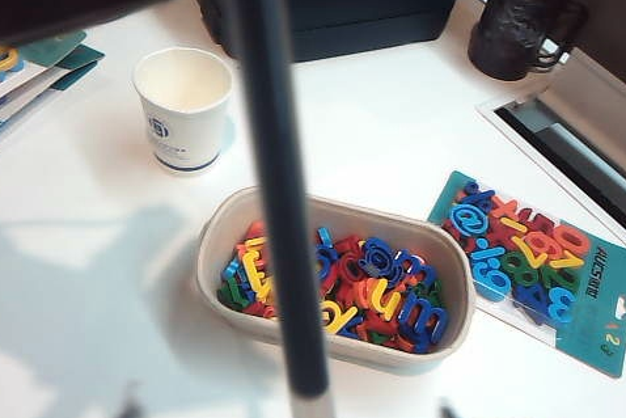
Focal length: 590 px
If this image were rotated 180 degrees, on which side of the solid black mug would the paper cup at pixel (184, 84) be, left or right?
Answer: Right.
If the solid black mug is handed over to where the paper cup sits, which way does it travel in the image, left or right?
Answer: Left.
